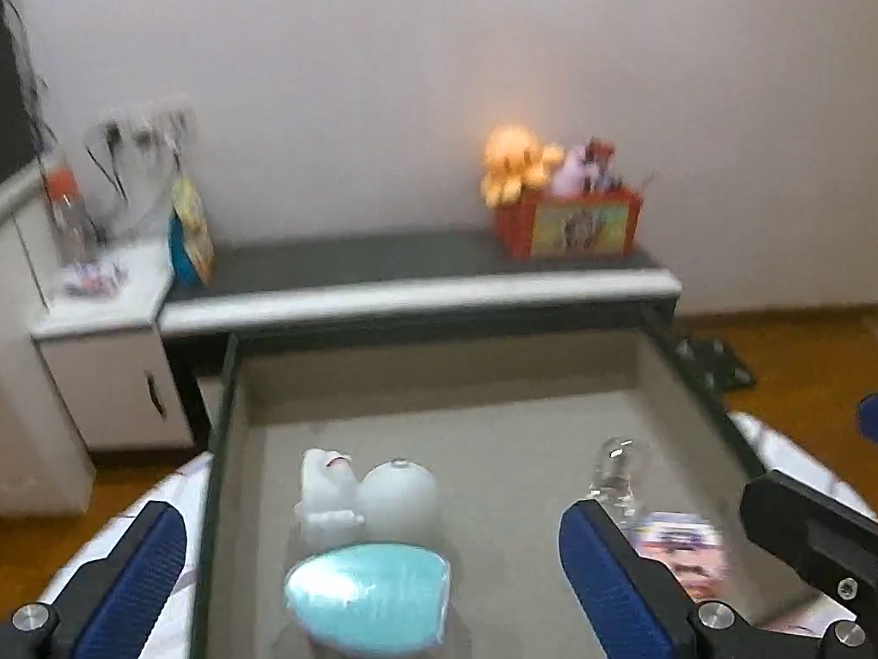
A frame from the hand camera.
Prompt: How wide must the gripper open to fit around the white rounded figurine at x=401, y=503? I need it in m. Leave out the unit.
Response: 0.036

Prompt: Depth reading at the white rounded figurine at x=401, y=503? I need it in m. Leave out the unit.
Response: 0.223

